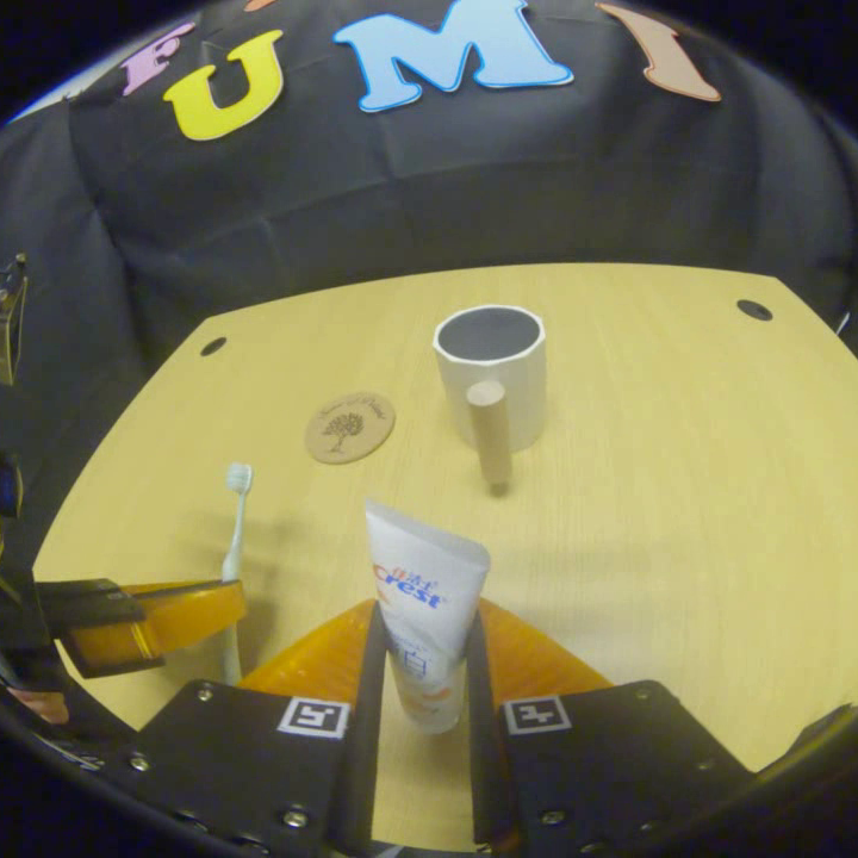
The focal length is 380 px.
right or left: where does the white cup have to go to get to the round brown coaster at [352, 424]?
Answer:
left
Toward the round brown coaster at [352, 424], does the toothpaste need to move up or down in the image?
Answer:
up
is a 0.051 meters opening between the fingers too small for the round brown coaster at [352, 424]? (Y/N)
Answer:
Y
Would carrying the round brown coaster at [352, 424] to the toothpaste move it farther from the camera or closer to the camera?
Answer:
closer
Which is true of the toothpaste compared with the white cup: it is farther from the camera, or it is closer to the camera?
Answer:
closer
